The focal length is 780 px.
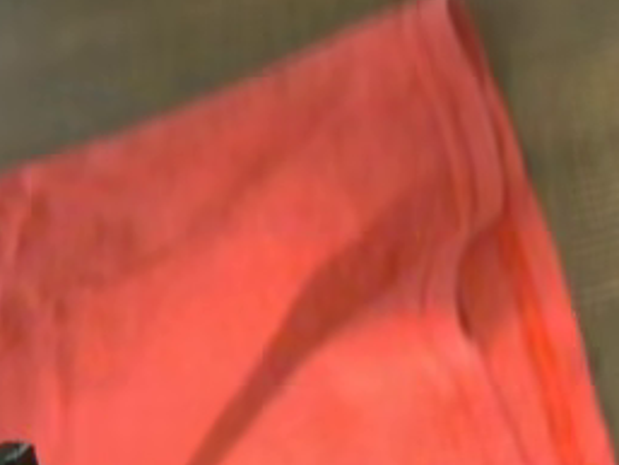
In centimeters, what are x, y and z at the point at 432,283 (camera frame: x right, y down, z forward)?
(3.4, 1.4, 21.3)

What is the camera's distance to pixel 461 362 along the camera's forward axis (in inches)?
8.16

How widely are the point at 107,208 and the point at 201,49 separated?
59mm

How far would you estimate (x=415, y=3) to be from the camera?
0.732ft

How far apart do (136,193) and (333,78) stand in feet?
0.24

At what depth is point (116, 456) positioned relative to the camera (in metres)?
0.25

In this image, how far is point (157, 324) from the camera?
0.25m

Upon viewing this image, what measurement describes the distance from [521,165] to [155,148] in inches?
4.60

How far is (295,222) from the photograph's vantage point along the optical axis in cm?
23.2

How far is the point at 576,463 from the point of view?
0.631 ft

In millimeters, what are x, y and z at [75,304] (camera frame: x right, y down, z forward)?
(-73, 23, 260)

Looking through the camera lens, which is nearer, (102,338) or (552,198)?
(552,198)

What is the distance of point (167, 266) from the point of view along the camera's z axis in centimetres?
24.8

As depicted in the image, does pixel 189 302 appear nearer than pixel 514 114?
No

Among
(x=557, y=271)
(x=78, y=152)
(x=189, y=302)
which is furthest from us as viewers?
(x=78, y=152)

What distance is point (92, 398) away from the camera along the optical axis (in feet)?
0.83

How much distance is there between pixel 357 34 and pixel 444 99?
35mm

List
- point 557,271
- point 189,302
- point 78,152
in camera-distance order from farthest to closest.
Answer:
point 78,152
point 189,302
point 557,271

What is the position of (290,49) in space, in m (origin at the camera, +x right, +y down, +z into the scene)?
(-0.005, -0.056, 0.241)

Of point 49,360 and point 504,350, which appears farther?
point 49,360

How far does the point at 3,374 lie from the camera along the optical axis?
0.27m

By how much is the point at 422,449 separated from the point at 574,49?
0.12 m

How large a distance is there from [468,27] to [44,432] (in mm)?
180
